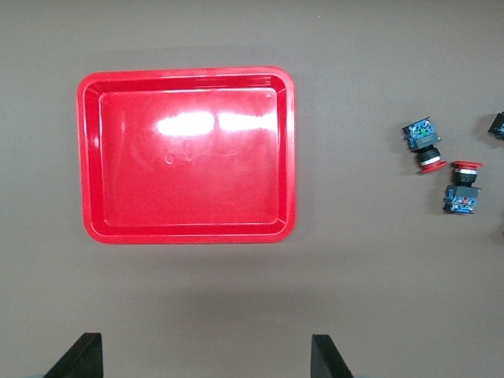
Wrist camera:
Input: How far does the red tray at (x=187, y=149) lie from the point of view of this shot (centimetres)?
Output: Approx. 56.8 cm
Input: Align with the red tray: left or right?
Output: Left
